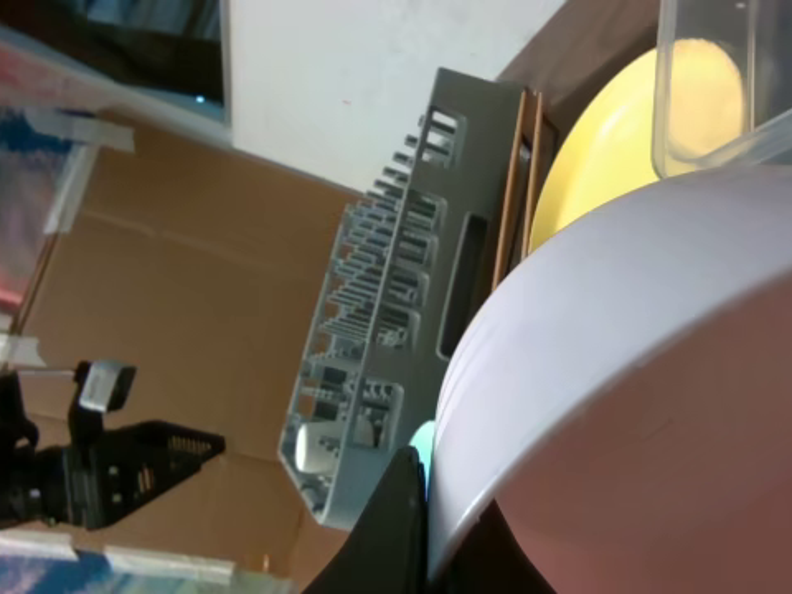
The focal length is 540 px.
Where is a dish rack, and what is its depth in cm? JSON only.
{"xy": [410, 266], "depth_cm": 51.8}
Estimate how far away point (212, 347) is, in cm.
107.0
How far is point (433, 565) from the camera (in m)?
0.062
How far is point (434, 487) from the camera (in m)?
0.079
